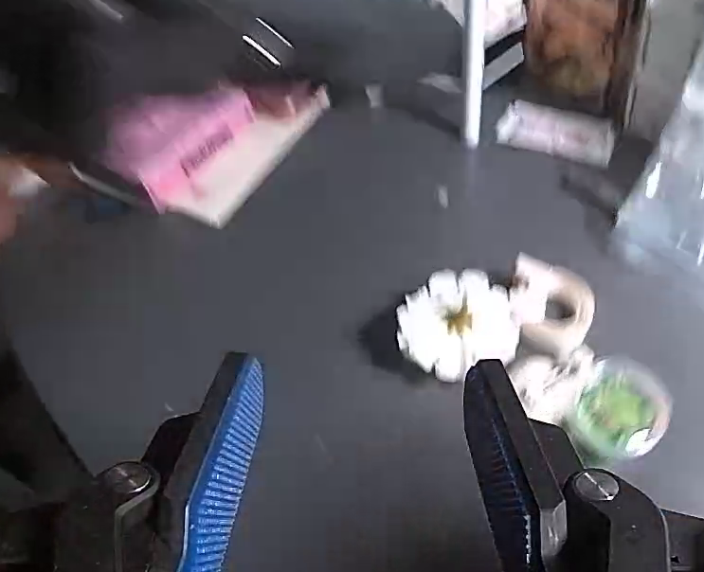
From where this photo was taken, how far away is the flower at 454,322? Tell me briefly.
The camera sees the flower at 454,322 at a depth of 26.7 centimetres.
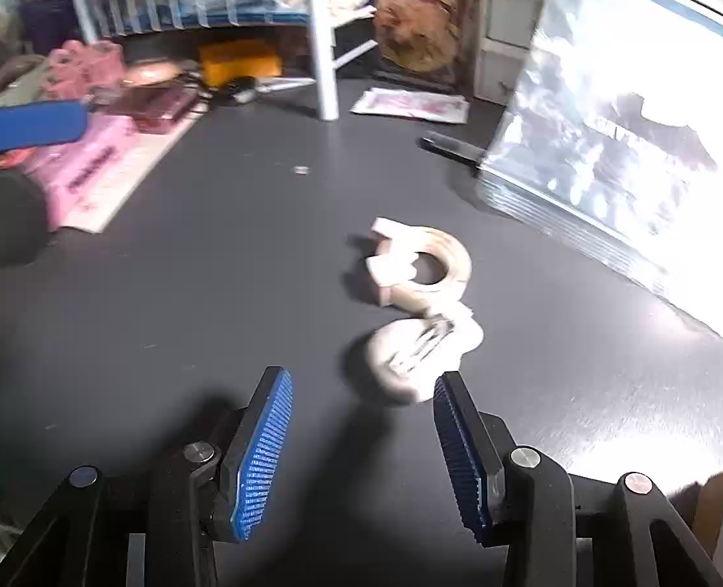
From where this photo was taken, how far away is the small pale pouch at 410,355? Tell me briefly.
The camera sees the small pale pouch at 410,355 at a depth of 14.3 centimetres.
